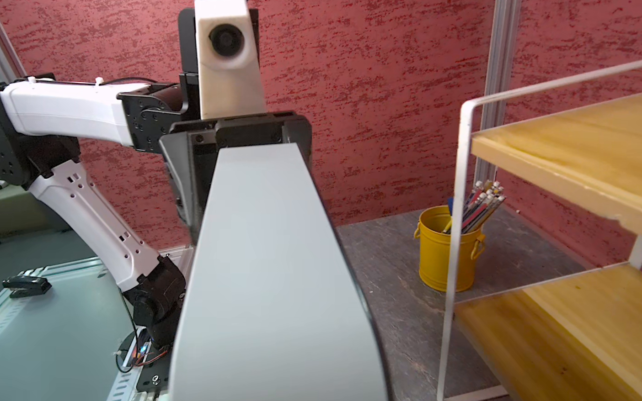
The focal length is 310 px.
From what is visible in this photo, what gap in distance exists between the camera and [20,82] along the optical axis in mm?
341

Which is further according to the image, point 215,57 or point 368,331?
point 215,57

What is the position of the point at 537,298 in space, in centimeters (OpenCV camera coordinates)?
(21.7, 9.4, 33.7)

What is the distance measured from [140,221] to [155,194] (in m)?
0.092

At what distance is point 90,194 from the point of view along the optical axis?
0.416 m

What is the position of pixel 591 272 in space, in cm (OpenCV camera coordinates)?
(28.3, 7.3, 36.0)

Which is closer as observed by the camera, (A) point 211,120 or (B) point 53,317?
(A) point 211,120

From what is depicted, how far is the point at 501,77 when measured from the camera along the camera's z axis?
753 millimetres

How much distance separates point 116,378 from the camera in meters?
0.475

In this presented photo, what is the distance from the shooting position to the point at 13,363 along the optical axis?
516 millimetres

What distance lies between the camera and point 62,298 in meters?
0.666

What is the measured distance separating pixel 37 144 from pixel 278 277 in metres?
0.483

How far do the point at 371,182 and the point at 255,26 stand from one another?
641 millimetres

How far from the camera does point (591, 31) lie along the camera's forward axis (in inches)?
22.32

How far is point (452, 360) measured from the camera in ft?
1.522

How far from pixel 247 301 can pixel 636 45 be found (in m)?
0.677

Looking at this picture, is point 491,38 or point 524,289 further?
point 491,38
